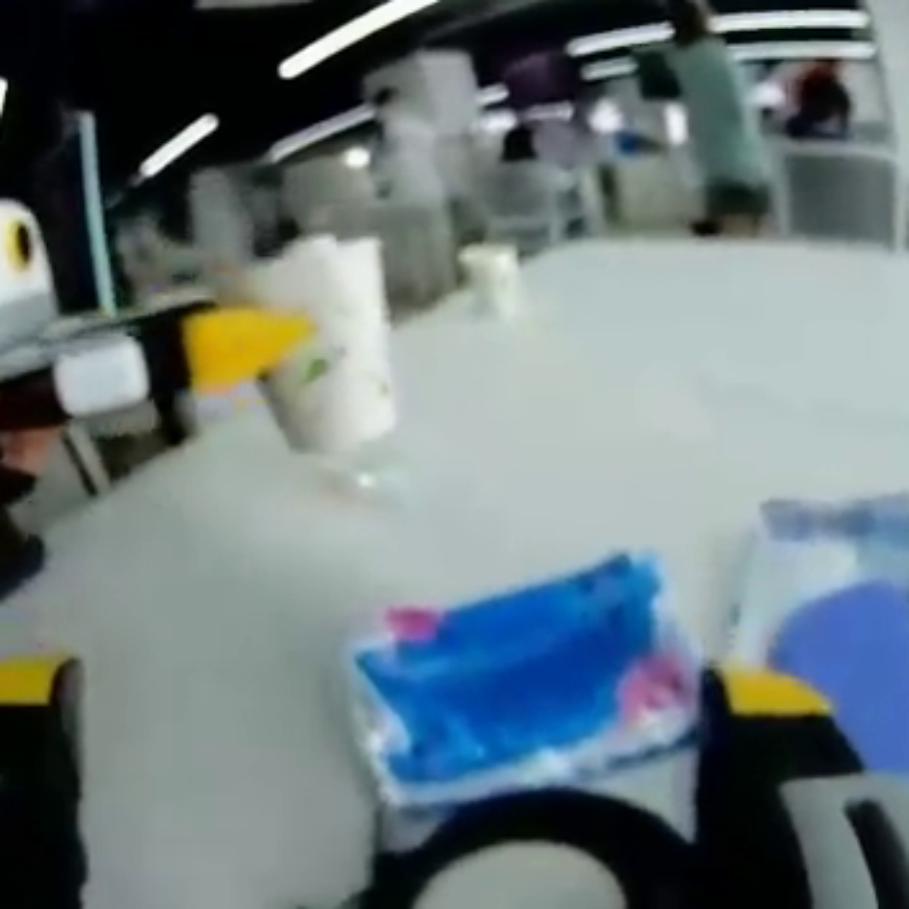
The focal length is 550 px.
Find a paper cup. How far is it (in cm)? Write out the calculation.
Position in the image: (335, 342)
Endpoints: (302, 236), (329, 455)
Apparent size = √((329 - 302)² + (455 - 236)²) = 221 px
Real size ≈ 9.1 cm
Depth = focal length × real size / apparent size = 550 × 9.1 / 221 = 22.6 cm
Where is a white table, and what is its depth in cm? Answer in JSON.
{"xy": [771, 368], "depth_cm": 37.7}
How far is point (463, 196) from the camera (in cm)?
326.8
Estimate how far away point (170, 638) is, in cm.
29.4
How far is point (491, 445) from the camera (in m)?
0.40
